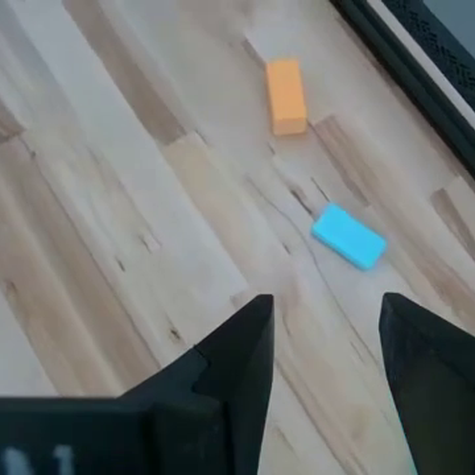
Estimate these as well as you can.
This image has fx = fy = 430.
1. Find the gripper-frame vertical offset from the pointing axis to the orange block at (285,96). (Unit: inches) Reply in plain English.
The gripper should go 1.6 inches up.
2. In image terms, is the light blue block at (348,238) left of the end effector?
No
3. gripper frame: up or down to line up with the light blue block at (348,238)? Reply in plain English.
It's down in the gripper's frame.
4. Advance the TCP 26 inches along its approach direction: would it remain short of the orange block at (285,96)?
No
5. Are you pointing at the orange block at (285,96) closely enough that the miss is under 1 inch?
No
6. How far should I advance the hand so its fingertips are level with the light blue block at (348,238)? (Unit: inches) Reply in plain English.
About 9.8 inches, forward only.
